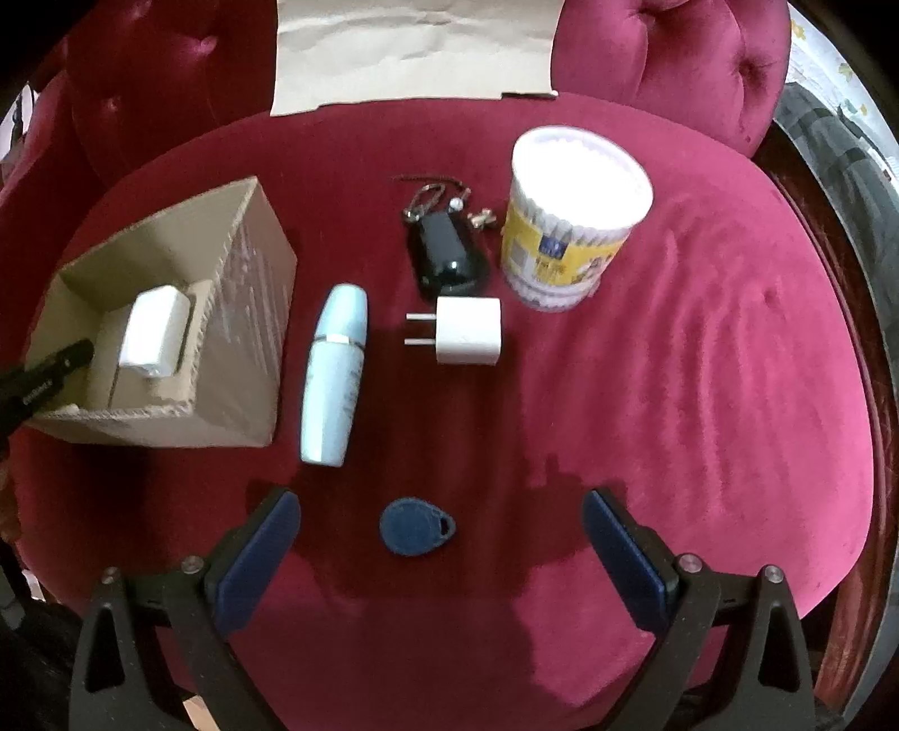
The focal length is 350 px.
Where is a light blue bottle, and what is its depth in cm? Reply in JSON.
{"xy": [336, 374], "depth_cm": 15.1}
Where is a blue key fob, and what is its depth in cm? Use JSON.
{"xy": [417, 528], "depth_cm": 14.6}
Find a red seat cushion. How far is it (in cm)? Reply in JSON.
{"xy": [703, 365], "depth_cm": 17.5}
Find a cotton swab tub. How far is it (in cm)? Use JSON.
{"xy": [573, 220], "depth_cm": 11.2}
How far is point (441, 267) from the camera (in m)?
0.16
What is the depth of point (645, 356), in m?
0.17
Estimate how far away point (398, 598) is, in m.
0.14
